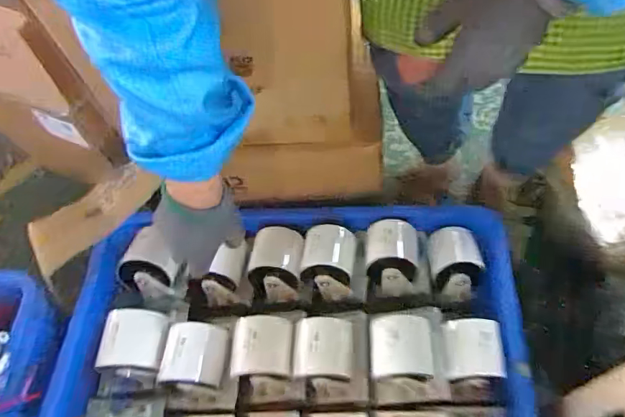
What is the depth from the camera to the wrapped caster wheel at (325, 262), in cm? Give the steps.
Edge pixels: (328, 224), (328, 301)
True size parallel to the image plane ≈ 11.7 cm
Size in the image = 301 - 224 = 77 px
Focal length ≈ 460 px
Distance from the camera = focal length × true size / size in the image = 460 × 11.7 / 77 = 69.9 cm
